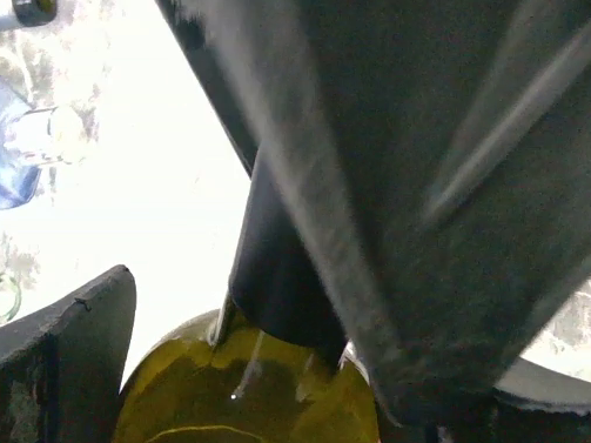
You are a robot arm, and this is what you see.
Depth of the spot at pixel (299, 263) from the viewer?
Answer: 8.8cm.
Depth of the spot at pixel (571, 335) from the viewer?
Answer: 23.8cm.
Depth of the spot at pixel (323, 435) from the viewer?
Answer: 10.0cm.
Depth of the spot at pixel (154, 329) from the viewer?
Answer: 29.7cm.
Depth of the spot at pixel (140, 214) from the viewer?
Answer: 30.9cm.
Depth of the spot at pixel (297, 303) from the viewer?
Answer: 9.2cm.
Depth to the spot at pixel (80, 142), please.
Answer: 32.8cm.
